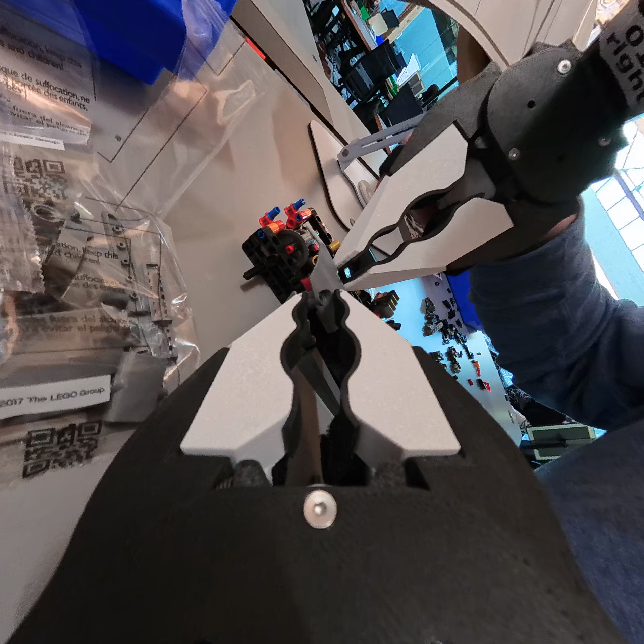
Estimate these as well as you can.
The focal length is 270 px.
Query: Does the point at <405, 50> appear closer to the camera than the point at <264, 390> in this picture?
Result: No
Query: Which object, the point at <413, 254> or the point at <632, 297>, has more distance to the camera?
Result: The point at <632, 297> sits farther back.
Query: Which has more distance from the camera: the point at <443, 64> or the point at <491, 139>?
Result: The point at <443, 64>, I'd say.
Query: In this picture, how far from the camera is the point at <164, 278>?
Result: Looks like 13.0 cm.
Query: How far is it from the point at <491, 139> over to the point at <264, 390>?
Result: About 16.6 cm, straight-line.
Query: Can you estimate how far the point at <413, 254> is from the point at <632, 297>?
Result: Looks like 662.7 cm.
